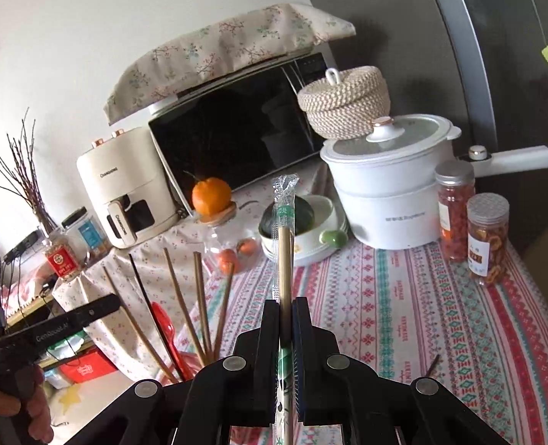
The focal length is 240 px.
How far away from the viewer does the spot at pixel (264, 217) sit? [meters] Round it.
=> It's roughly 0.55m from the lens.
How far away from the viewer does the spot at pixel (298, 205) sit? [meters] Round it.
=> It's roughly 0.52m from the lens.
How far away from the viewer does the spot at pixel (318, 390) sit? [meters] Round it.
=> It's roughly 0.07m from the lens.
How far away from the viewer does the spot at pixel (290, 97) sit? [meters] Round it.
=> It's roughly 0.64m from the lens.
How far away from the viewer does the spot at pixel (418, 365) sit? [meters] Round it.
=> It's roughly 0.26m from the lens.
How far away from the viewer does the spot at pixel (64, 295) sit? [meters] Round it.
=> It's roughly 0.65m from the lens.
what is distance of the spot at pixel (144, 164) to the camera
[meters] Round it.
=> 0.68m, roughly.
